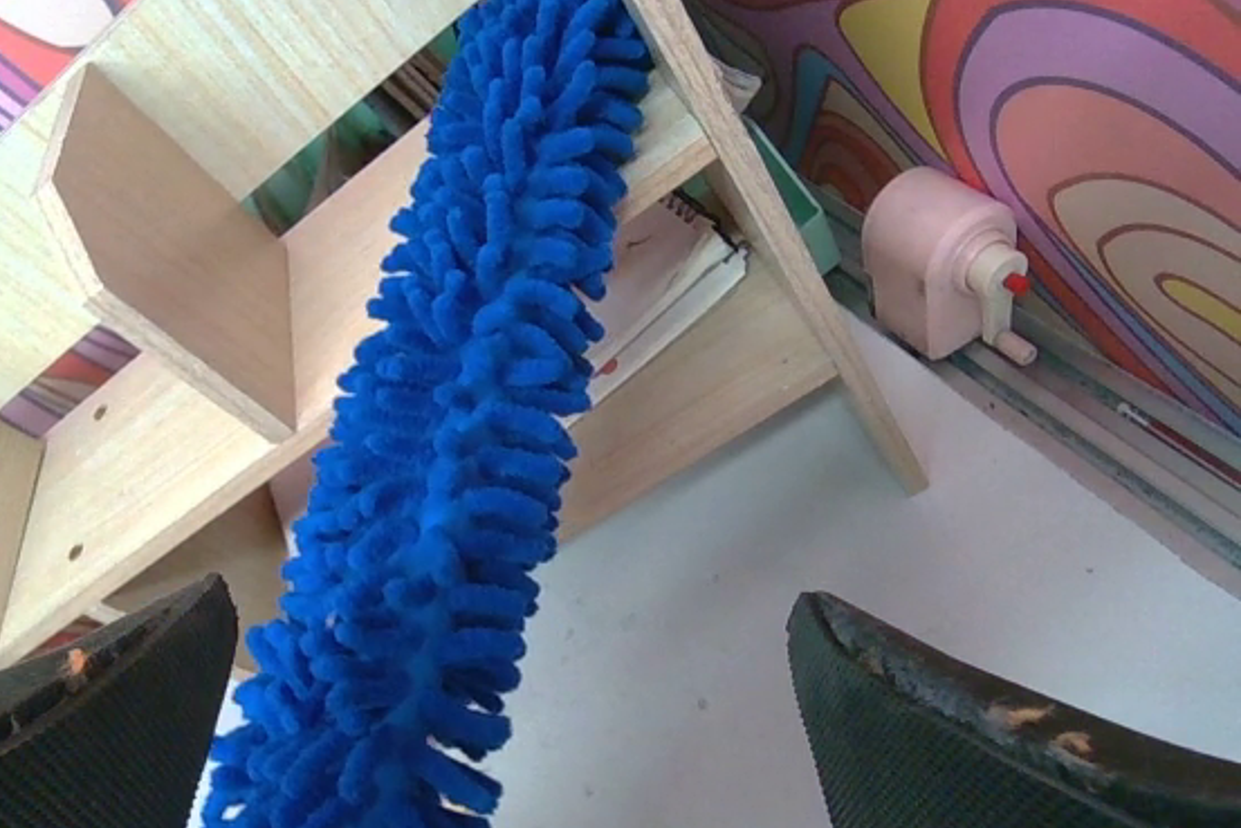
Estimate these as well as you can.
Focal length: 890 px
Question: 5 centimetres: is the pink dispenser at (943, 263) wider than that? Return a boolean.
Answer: true

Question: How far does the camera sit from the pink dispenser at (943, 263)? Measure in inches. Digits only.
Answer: 17.5

